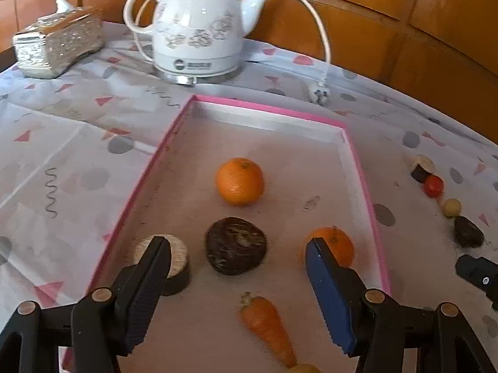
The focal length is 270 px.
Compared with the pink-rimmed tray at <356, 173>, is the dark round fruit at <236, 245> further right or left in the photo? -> Left.
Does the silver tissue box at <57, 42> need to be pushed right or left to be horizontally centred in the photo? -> Right.
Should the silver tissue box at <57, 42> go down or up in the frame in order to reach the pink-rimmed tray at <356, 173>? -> Down.
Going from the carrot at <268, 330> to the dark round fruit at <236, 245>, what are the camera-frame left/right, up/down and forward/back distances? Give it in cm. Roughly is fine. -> Left 2 cm, then up 5 cm, then forward 3 cm.
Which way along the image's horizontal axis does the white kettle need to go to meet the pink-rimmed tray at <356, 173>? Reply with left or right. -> Right.
